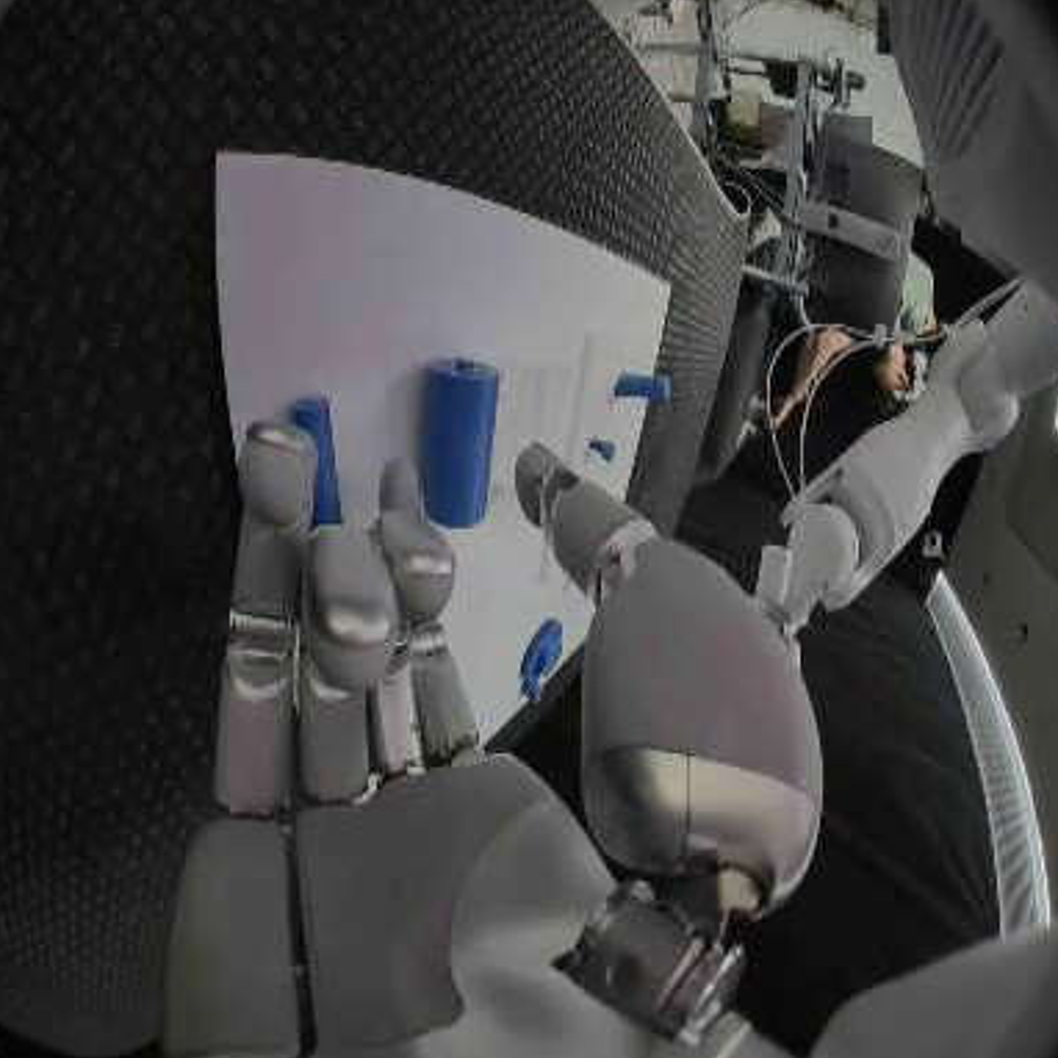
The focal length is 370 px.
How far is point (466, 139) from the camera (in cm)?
13.1
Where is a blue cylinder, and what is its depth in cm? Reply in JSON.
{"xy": [461, 400], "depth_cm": 15.1}
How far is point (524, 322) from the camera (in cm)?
19.8
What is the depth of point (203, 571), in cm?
12.3
